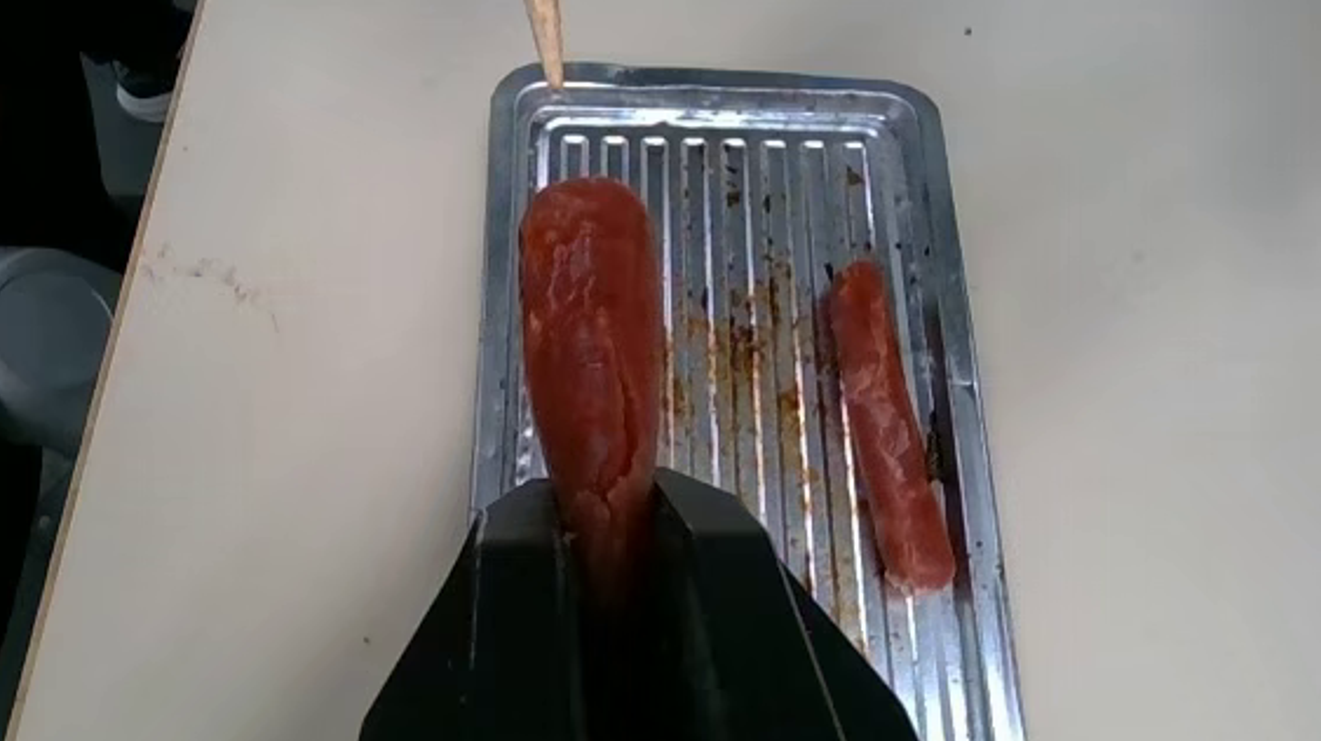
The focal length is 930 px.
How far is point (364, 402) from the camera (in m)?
0.28
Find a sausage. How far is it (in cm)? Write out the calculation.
Location: (911, 533)
Endpoints: (844, 270), (926, 590)
Apparent size = sqrt((926 - 844)**2 + (590 - 270)**2) = 330 px
Actual size ~ 9.3 cm
Depth = focal length * actual size / apparent size = 930 * 9.3 / 330 = 26.2 cm
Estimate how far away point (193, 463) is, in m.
0.28
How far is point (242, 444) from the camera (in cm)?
27.7
